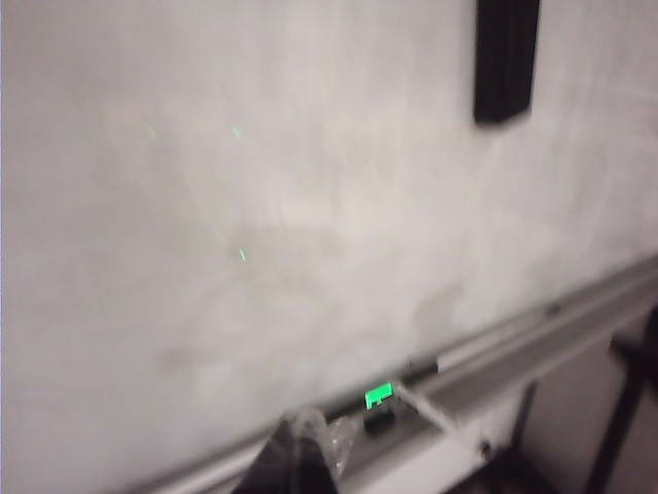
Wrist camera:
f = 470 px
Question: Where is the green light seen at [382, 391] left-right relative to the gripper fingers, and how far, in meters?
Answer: 0.057 m right.

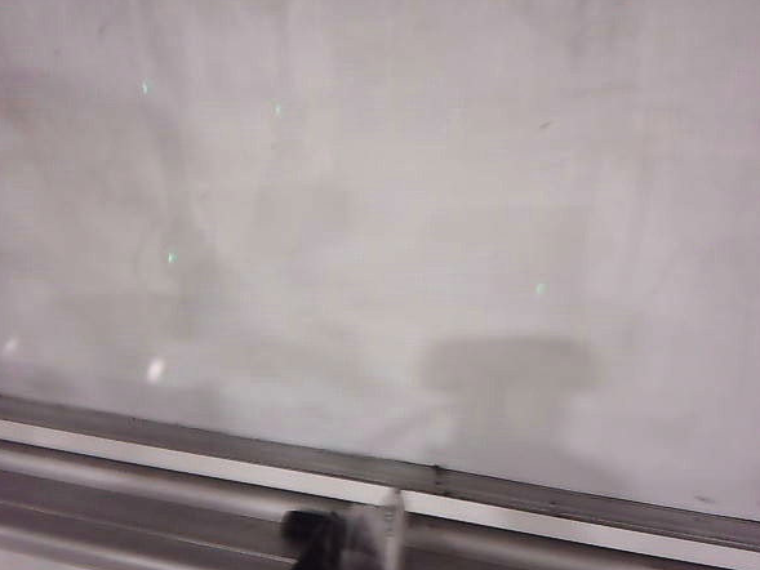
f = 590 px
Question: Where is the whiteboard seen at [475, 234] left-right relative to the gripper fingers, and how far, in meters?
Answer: 0.043 m right.

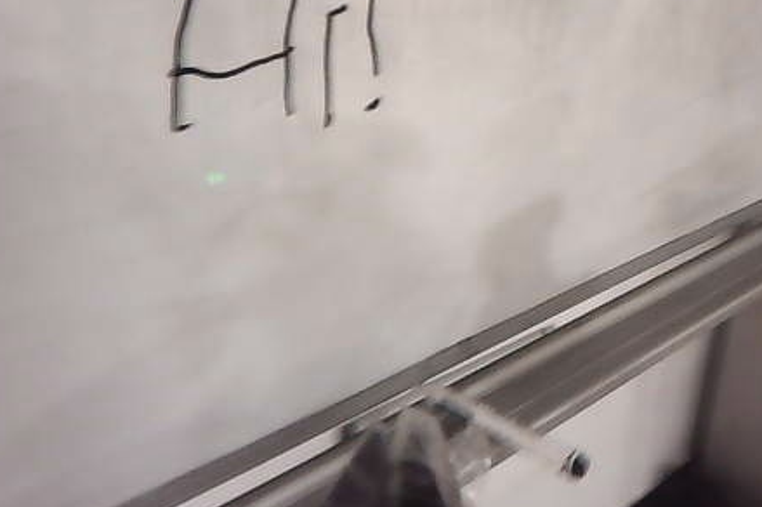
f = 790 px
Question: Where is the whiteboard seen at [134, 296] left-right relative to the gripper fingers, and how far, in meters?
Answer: 0.151 m left.

